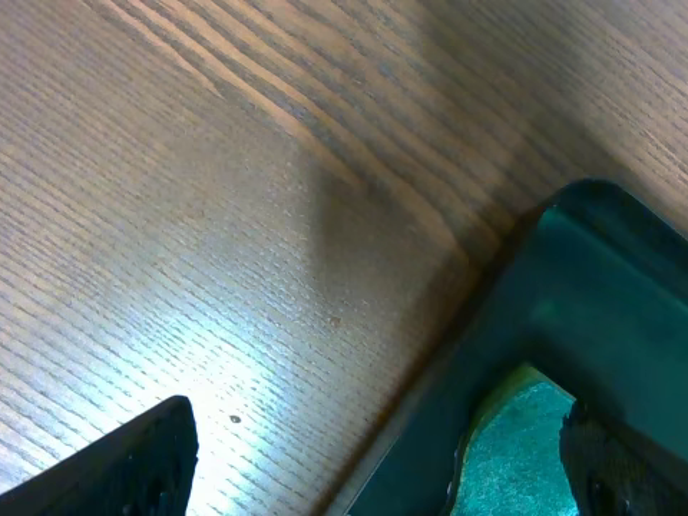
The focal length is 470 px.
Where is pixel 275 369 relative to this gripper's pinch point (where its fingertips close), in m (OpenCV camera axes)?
(-0.037, 0.016, 0.119)

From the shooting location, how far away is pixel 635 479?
0.216 ft

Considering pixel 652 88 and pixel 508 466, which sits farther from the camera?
pixel 652 88

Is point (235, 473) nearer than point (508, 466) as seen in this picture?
No

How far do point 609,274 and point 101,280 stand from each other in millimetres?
236

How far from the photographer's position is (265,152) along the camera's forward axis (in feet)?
0.70

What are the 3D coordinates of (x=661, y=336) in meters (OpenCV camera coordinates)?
(0.160, 0.039, 0.222)

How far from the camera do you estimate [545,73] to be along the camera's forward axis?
0.719 feet

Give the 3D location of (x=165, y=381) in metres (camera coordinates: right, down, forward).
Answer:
(-0.078, 0.055, 0.211)

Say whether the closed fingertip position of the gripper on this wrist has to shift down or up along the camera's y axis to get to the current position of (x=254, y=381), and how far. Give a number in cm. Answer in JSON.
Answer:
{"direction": "down", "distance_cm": 2.2}

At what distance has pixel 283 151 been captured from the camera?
0.21 m

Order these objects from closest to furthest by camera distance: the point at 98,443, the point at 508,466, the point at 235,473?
the point at 98,443 < the point at 508,466 < the point at 235,473

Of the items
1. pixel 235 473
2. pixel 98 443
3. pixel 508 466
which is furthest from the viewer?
pixel 235 473

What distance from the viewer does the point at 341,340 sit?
215 mm

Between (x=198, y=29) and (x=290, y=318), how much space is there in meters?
0.14

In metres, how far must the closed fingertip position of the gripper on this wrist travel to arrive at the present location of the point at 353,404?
0.12

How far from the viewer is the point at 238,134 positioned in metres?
0.21

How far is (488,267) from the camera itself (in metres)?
0.22

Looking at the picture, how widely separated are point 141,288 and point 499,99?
0.19 meters

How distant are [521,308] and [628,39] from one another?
0.479ft

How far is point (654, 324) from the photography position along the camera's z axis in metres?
0.22

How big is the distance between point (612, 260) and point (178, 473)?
0.21m

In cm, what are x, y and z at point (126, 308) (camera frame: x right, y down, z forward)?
(-9.4, 2.2, 21.0)

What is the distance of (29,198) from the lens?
0.680 ft

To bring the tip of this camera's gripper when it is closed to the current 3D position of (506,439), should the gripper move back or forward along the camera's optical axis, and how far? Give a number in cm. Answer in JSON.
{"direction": "forward", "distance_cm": 9.5}
